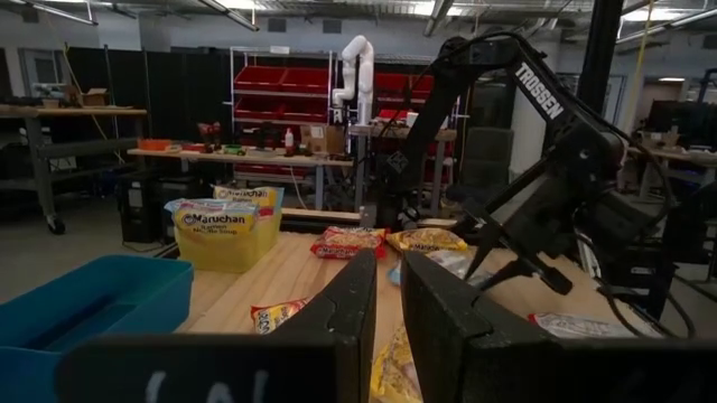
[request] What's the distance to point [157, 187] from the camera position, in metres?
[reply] 2.98
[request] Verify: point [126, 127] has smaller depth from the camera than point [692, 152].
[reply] Yes
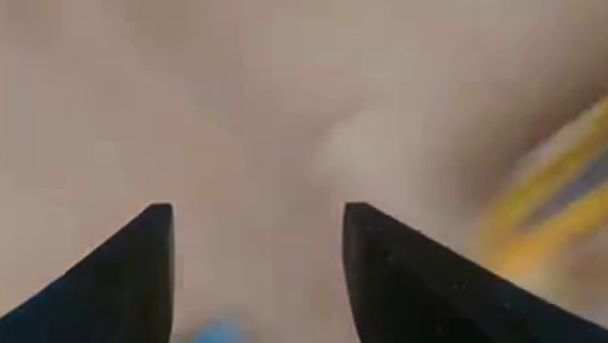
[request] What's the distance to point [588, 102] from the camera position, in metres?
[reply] 0.21
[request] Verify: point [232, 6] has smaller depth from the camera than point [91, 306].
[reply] No
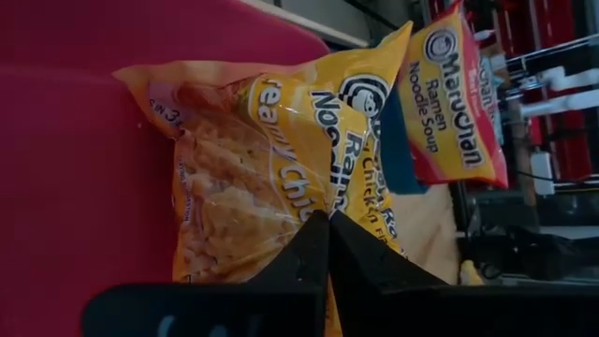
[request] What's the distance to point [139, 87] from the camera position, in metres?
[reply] 0.12
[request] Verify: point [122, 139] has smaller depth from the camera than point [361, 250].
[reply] No
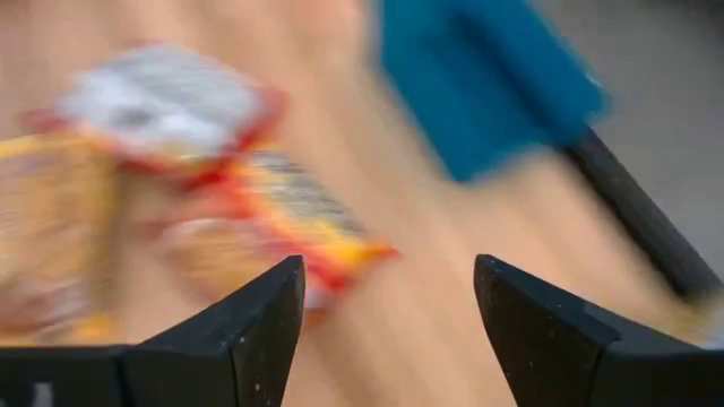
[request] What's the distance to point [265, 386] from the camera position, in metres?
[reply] 0.07
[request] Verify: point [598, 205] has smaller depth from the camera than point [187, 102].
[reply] No
